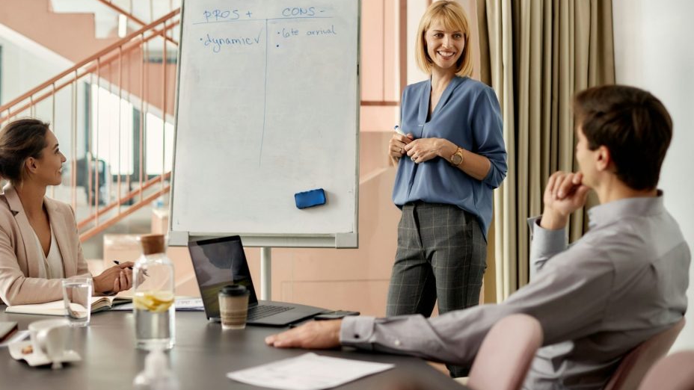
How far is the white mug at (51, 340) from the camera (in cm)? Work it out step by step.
Opposite edges: (53, 319), (54, 368)
Actual span ≈ 8.9 cm
Span in the image = sqrt((54 - 53)^2 + (368 - 319)^2) = 49 px
Focal length ≈ 760 px
Depth = focal length * actual span / span in the image = 760 * 8.9 / 49 = 138.0 cm
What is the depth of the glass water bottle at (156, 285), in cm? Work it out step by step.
Opposite edges: (153, 234), (153, 349)
Actual span ≈ 22.6 cm
Span in the image = 349 - 234 = 115 px
Depth = focal length * actual span / span in the image = 760 * 22.6 / 115 = 149.4 cm
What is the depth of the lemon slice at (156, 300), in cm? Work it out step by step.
Opposite edges: (132, 302), (174, 301)
Actual span ≈ 8.0 cm
Span in the image = sqrt((174 - 132)^2 + (302 - 301)^2) = 42 px
Depth = focal length * actual span / span in the image = 760 * 8.0 / 42 = 144.8 cm
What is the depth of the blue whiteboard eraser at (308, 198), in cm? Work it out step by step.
Opposite edges: (294, 202), (326, 195)
Actual span ≈ 11.1 cm
Span in the image = sqrt((326 - 294)^2 + (202 - 195)^2) = 33 px
Depth = focal length * actual span / span in the image = 760 * 11.1 / 33 = 255.6 cm
